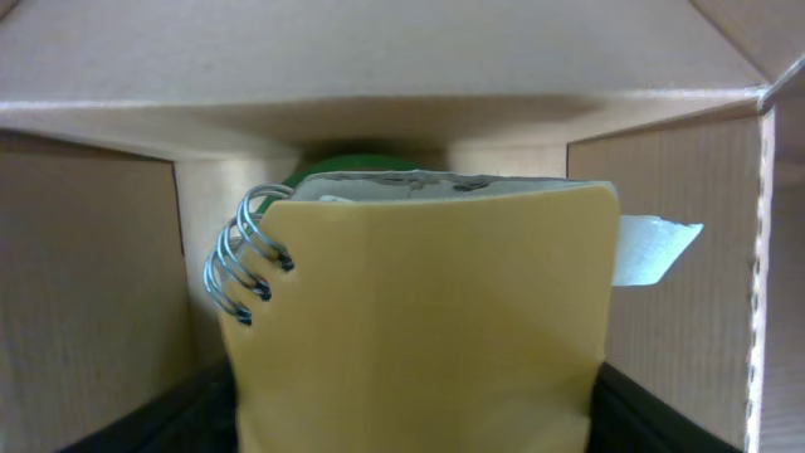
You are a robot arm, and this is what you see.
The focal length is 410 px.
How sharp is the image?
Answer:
Slightly soft and blurry.
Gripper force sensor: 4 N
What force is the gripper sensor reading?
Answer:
The gripper force sensor reads 4 N.
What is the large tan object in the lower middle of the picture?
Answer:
It is a notebook with a metal spiral binding.
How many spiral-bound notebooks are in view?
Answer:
There is one spiral-bound notebook.
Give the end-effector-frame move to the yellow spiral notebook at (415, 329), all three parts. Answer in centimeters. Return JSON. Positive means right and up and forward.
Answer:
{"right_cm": 0.2, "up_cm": 2.6, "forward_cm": -1.7}
